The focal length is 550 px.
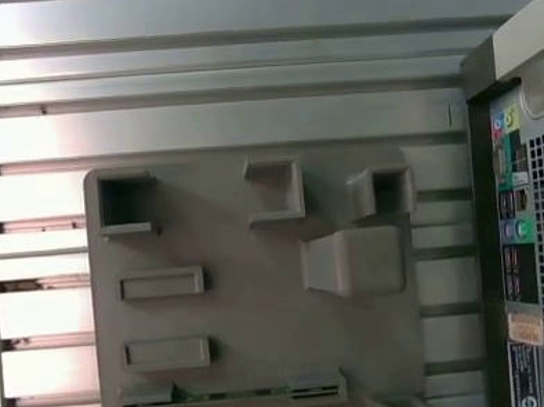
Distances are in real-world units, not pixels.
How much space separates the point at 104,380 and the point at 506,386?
0.870ft

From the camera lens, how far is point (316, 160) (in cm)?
37.5

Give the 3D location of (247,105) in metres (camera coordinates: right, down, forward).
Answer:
(-0.017, -0.066, 0.381)

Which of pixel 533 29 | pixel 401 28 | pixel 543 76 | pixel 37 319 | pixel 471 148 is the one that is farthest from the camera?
pixel 401 28

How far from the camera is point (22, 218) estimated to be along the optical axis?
0.359 metres

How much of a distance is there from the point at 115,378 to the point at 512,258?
268 millimetres

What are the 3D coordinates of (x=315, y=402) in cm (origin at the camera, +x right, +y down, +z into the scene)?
(2.7, 12.4, 33.6)

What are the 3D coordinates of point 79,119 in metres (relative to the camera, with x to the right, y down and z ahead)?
(-0.131, -0.057, 0.370)

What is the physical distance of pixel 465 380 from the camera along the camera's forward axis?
377mm

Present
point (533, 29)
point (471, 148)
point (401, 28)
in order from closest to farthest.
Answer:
point (533, 29) → point (471, 148) → point (401, 28)

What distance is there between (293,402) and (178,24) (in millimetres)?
264

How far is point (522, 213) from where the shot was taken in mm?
344

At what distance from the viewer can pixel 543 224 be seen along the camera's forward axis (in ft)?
1.065

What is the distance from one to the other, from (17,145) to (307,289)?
0.719 feet

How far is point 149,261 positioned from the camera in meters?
0.356

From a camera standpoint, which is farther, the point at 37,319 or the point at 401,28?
the point at 401,28

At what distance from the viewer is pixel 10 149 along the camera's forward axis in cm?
36.3

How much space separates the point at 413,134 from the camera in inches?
15.40

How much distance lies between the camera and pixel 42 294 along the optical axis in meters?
0.355

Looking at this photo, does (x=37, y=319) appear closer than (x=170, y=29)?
Yes

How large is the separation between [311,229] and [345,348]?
8.3 cm

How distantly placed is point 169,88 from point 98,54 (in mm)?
54

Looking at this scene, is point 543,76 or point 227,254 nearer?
point 543,76
